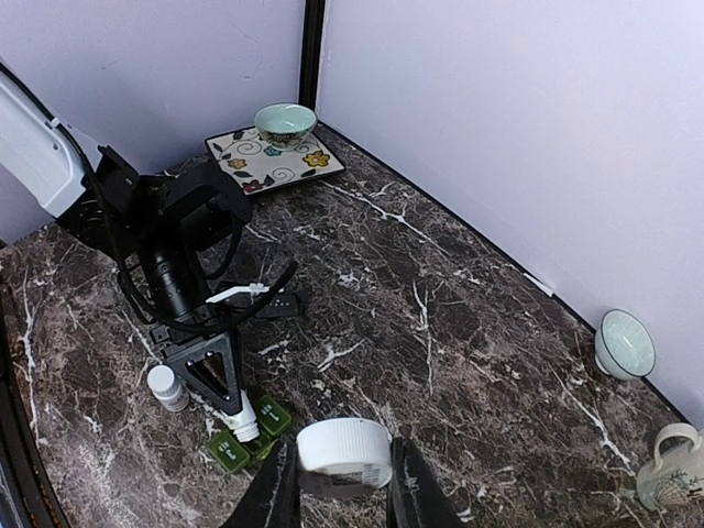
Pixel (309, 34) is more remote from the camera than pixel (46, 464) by 0.413m.
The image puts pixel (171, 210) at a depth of 0.306m.
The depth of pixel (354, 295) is 0.502m.
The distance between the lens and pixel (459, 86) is 0.541m.
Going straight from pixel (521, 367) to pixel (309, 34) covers 0.744m.
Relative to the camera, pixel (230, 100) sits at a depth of 0.703m.
